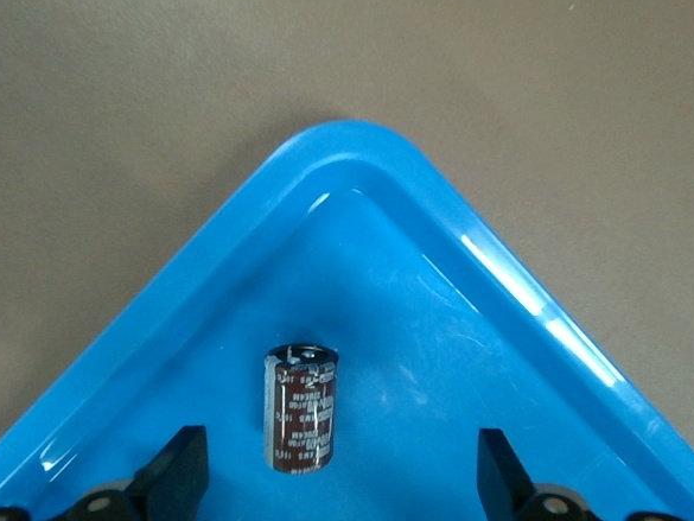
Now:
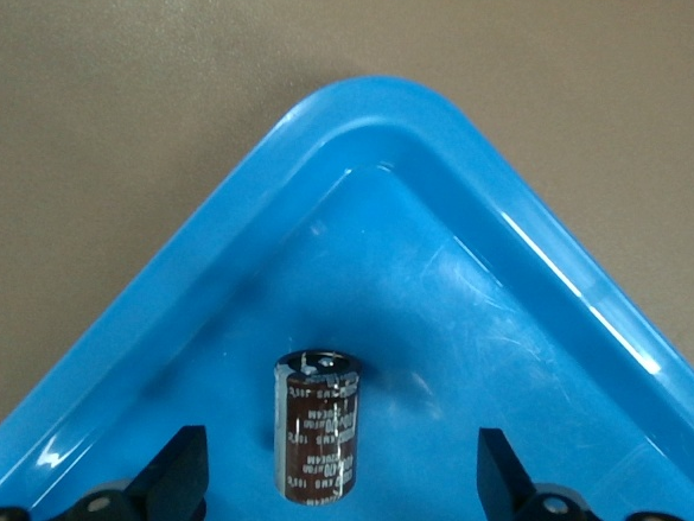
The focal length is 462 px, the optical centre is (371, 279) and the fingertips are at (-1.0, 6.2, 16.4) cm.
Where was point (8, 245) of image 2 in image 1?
[34, 252]
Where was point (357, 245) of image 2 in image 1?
[335, 254]
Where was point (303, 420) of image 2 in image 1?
[288, 402]
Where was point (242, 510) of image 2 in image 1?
[235, 483]
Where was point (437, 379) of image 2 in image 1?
[403, 368]
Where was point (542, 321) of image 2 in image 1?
[493, 322]
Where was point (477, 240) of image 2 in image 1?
[437, 255]
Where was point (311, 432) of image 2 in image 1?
[295, 412]
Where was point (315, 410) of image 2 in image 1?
[299, 393]
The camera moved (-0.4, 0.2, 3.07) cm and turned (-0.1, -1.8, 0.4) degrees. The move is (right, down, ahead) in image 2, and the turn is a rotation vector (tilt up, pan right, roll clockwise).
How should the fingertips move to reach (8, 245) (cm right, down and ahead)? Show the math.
In image 1: (34, 252)
Lens distortion: small
Without the rotation = (34, 252) rotated by (0.1, 1.8, -0.4) degrees = (56, 254)
Disparity in x = 56 - 8 = 48 px
Pixels from centre = 56 - 371 = -315 px
Depth = (focal length * move right - pixels from centre * move ahead) / disparity = (462 * (-0.4) - (-315) * 3.07) / 48 = (-184.8 - (-967.05)) / 48 = 782.25 / 48 = 16.3 cm
Right of the camera ≈ -13.0 cm
Down from the camera ≈ -1.2 cm
Offset = (right, down, depth) - fingertips = (-13.0, -1.2, 16.3) - (-1.0, 6.2, 16.4) = (-12.0, -7.4, -0.1) cm
Between the fingers? no
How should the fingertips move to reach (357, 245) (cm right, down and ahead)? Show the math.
In image 1: (335, 254)
Lens distortion: small
Without the rotation = (335, 254) rotated by (0.1, 1.8, -0.4) degrees = (349, 253)
Disparity in x = 349 - 357 = -8 px, too small to triangulate
Depth by eye ≈ 16.7 cm
Right of the camera = (x - centre x) * depth / focal length = (357 - 371) * 16.7 / 462 = -0.5 cm
Down from the camera = (y - centre y) * depth / focal length = (245 - 279) * 16.7 / 462 = -1.2 cm
Offset = (right, down, depth) - fingertips = (-0.5, -1.2, 16.7) - (-1.0, 6.2, 16.4) = (0.5, -7.4, 0.3) cm
Between the fingers? no
